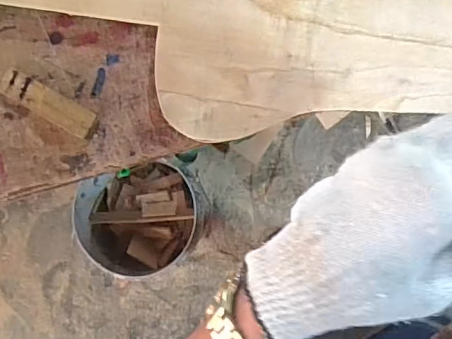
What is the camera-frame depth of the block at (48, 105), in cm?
62.6
